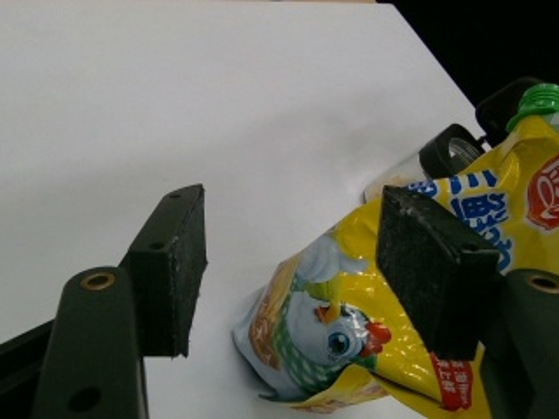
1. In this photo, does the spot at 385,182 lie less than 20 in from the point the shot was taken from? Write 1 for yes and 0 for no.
1
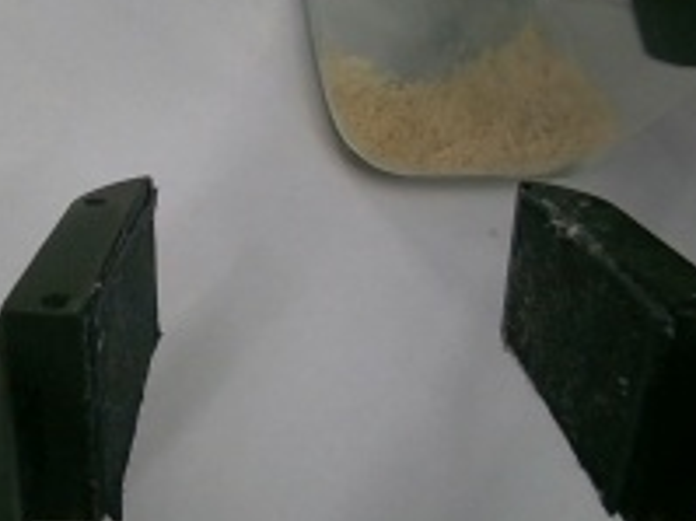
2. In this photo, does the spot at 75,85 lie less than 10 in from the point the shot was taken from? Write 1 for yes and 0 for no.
1
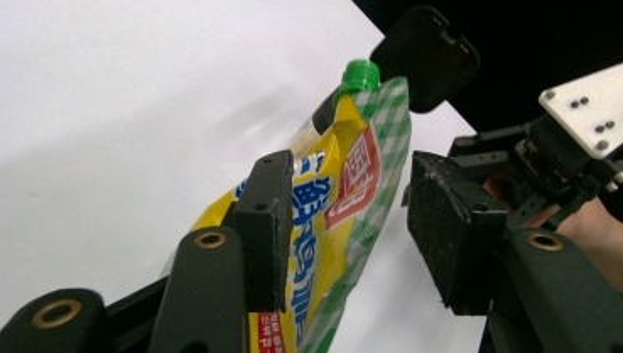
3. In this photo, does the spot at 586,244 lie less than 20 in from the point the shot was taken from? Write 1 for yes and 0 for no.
1
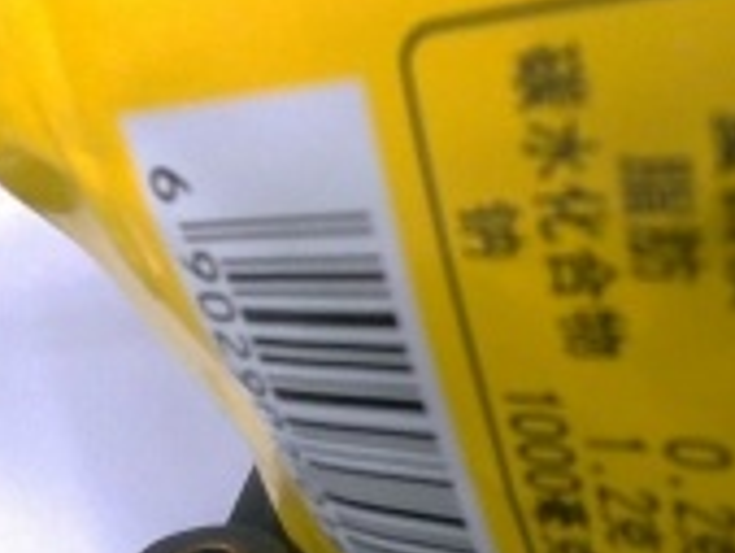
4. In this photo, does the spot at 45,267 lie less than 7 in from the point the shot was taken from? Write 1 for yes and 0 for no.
0
